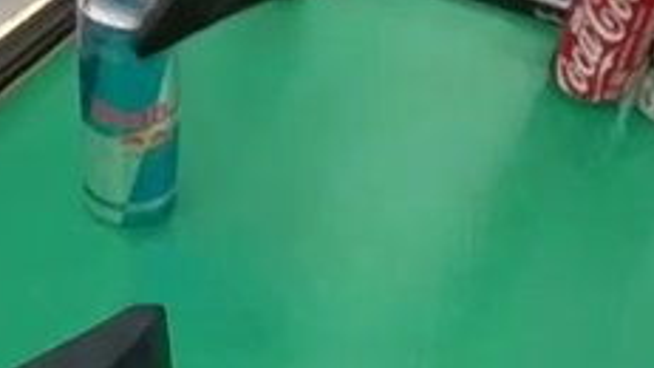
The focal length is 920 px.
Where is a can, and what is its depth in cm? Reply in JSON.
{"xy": [128, 97], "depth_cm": 46.3}
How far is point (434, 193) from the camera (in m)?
0.59
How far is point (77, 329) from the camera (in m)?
0.46
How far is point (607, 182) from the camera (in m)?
0.63
